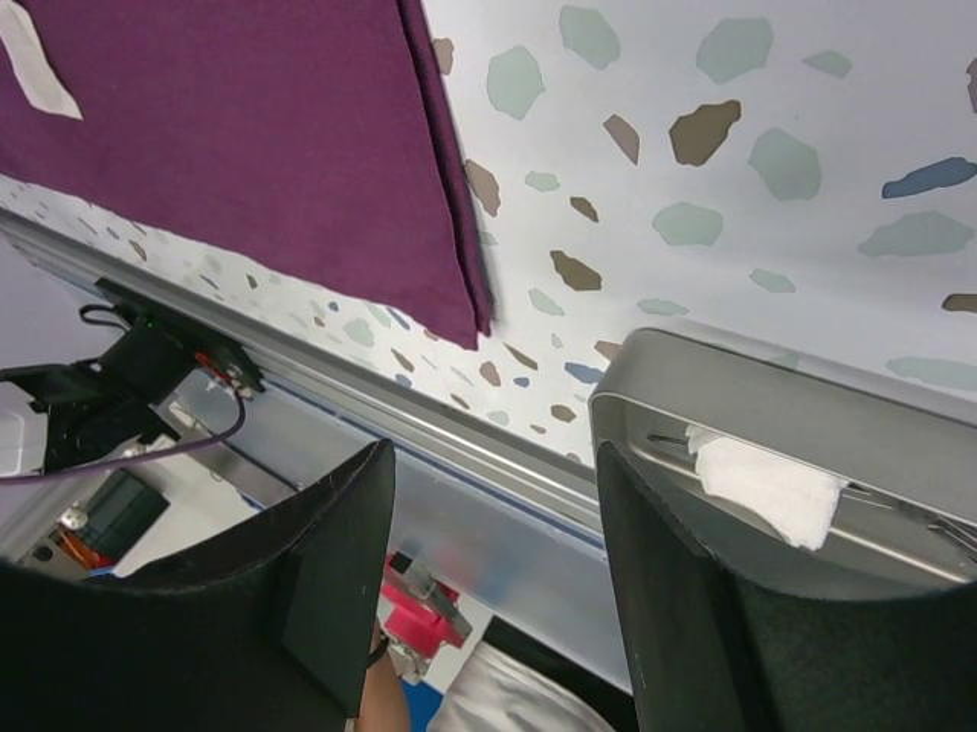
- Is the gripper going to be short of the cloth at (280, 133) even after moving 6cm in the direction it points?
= Yes
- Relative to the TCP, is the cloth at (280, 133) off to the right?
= No
